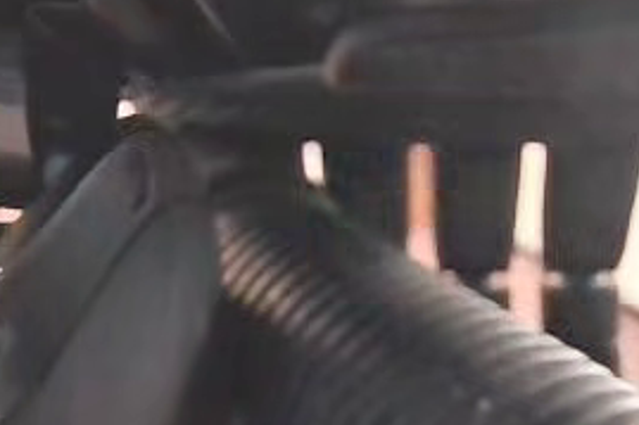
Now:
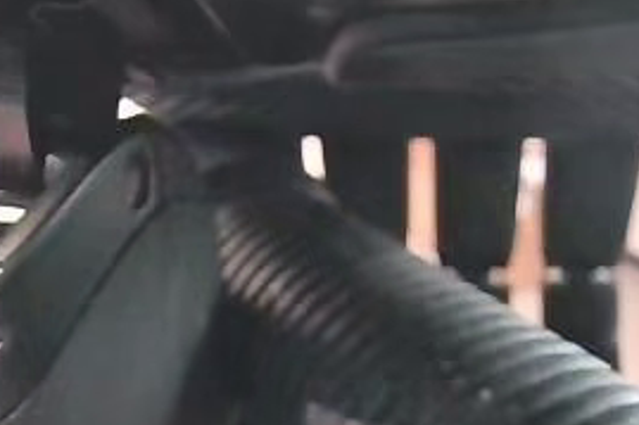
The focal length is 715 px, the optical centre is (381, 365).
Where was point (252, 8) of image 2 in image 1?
on the gripper
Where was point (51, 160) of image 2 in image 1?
on the gripper
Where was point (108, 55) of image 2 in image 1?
on the gripper
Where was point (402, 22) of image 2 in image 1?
on the gripper
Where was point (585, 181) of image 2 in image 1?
on the gripper
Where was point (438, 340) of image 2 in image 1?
on the gripper
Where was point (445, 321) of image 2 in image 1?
on the gripper
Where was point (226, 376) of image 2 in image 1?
on the gripper
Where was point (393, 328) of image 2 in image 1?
on the gripper
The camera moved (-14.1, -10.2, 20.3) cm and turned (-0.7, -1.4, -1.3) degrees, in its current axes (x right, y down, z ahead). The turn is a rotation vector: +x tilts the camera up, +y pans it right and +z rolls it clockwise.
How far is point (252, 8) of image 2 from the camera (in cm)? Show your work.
Same point in image 1: it moves with the camera, so can't triangulate
Estimated depth: about 6.6 cm
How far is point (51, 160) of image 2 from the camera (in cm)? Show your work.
Same point in image 1: it moves with the camera, so can't triangulate
Estimated depth: about 6.2 cm
